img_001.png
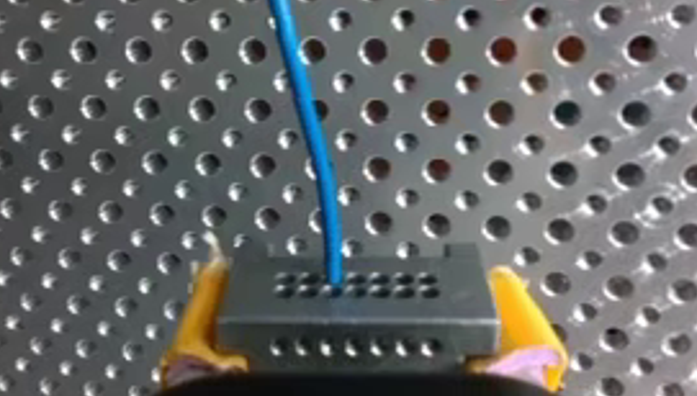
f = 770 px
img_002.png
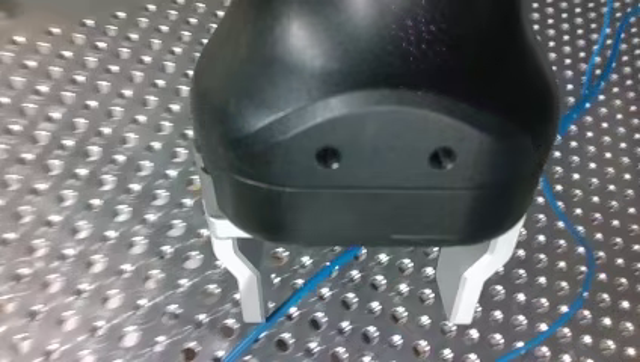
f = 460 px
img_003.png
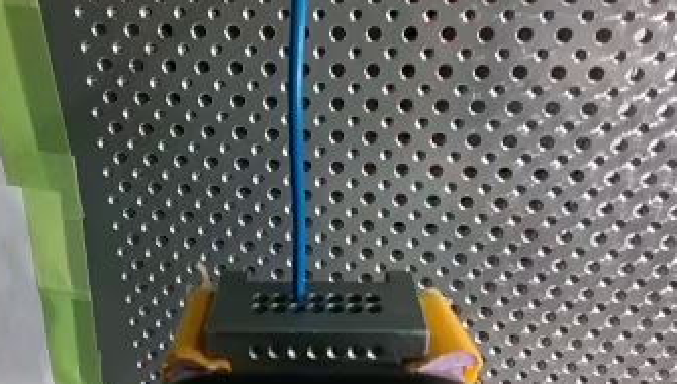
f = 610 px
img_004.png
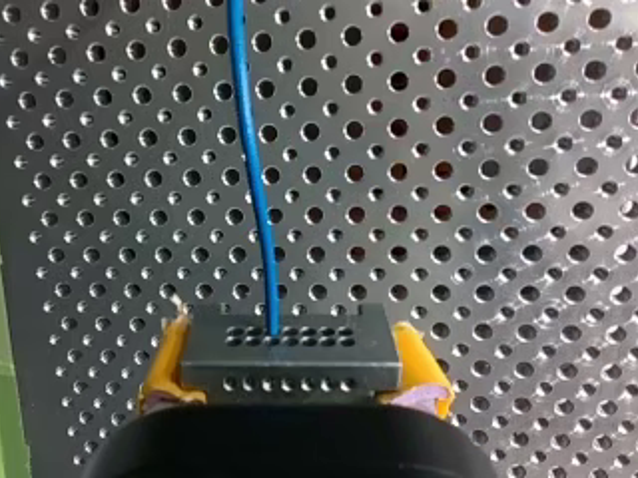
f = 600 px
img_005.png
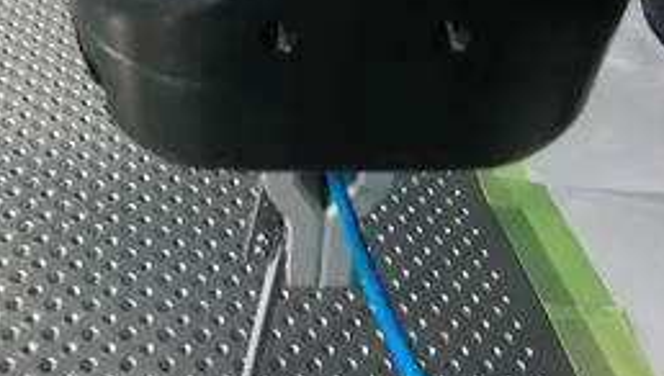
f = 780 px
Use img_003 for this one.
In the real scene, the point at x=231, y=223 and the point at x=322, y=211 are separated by 6.2 cm, point to point.
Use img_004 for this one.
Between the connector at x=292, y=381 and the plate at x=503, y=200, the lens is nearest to the connector.
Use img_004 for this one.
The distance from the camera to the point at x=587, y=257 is 28.5 cm.
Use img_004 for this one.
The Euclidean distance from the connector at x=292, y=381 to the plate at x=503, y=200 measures 19.8 cm.
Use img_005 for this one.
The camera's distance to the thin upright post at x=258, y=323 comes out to 35.6 cm.
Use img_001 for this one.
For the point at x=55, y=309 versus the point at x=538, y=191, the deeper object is the point at x=55, y=309.
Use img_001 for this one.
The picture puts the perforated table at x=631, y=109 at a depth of 24.1 cm.
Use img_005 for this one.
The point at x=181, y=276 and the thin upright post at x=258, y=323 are 10.7 cm apart.
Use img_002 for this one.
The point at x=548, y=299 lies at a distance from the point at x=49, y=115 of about 30.2 cm.
